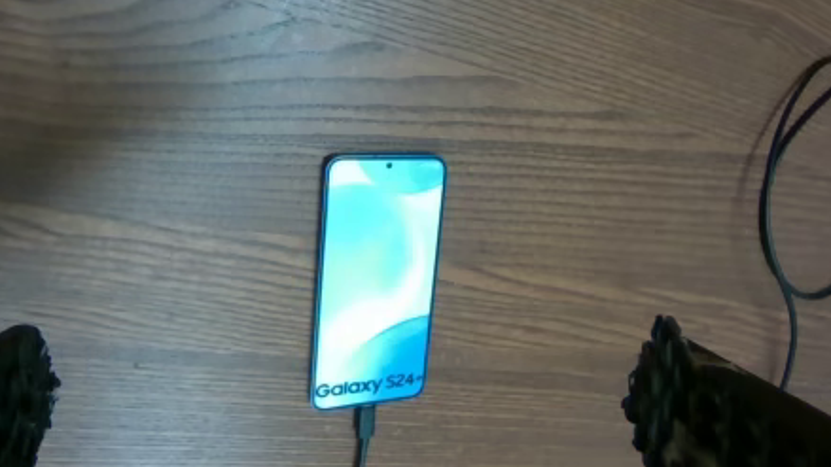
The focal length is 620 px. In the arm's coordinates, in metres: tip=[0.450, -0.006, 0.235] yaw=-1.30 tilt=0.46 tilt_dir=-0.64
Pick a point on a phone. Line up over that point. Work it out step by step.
Phone: at (383, 188)
Where the gripper would land: (180, 128)
Offset right in the picture ~ 0.111 m
Offset up in the picture ~ -0.038 m
Picture right, in the arm's axes = (cos(yaw), sin(yaw)) = (cos(-1.30), sin(-1.30)) = (0.267, -0.964)
Picture up, in the arm's axes = (-sin(yaw), cos(yaw)) = (0.964, 0.267)
Move = offset right * picture right + offset up * picture up = 0.111 * (0.267, -0.964) + (-0.038) * (0.964, 0.267) = (-0.007, -0.117) m
Goal = tip + move = (0.450, -0.006) + (-0.007, -0.117) = (0.443, -0.123) m
Length of the move = sqrt((-0.007)**2 + (-0.117)**2) = 0.117 m
Already lined up (within 0.02 m)? 0.117 >= 0.02, so no
